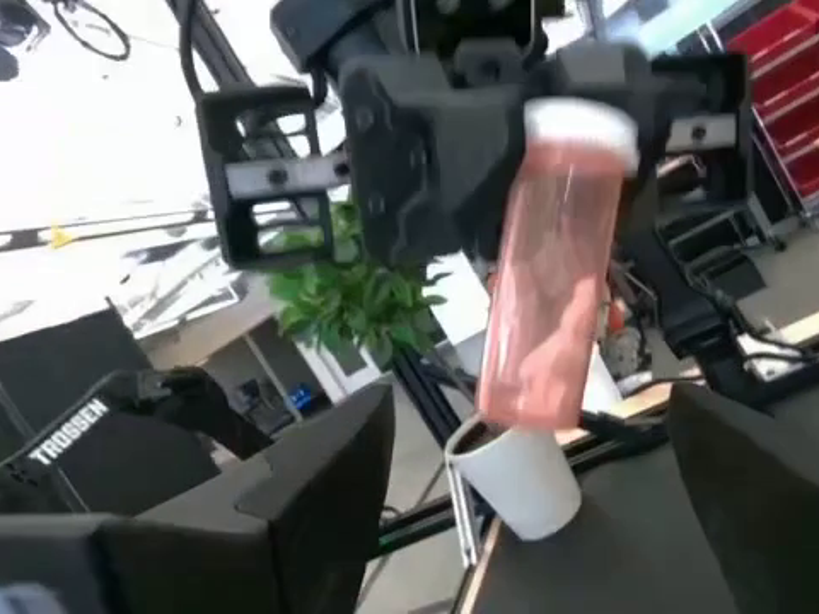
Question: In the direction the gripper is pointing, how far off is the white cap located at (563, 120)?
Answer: approximately 2.1 centimetres

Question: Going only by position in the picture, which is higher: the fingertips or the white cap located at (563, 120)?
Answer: the white cap located at (563, 120)

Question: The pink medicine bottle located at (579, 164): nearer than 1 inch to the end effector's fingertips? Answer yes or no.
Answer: no

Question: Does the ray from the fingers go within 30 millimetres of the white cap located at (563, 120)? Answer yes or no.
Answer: no

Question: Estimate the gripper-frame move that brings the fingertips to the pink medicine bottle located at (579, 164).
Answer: right by 1.0 centimetres, then up by 4.4 centimetres, then forward by 1.7 centimetres

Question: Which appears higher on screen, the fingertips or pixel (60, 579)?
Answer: the fingertips

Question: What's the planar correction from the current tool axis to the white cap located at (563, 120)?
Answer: right by 0.7 centimetres, then up by 5.3 centimetres

